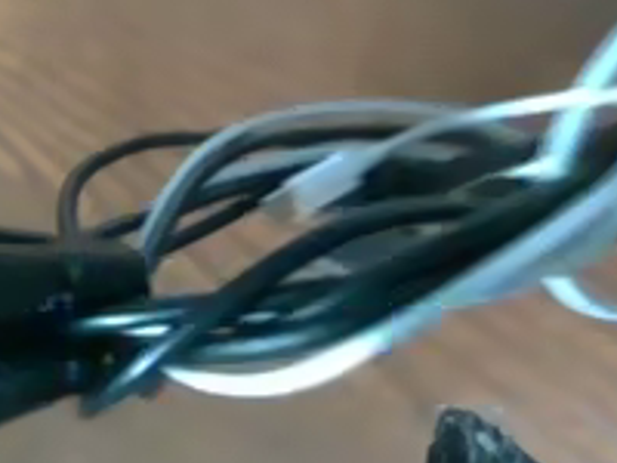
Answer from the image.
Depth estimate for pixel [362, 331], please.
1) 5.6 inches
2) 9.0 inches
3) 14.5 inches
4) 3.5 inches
1

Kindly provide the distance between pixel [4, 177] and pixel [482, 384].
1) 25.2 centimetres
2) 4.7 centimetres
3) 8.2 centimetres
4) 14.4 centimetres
1

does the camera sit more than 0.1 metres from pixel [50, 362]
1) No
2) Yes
2

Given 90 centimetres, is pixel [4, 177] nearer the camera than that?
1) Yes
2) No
1

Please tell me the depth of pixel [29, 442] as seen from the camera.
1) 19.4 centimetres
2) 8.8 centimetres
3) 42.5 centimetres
3

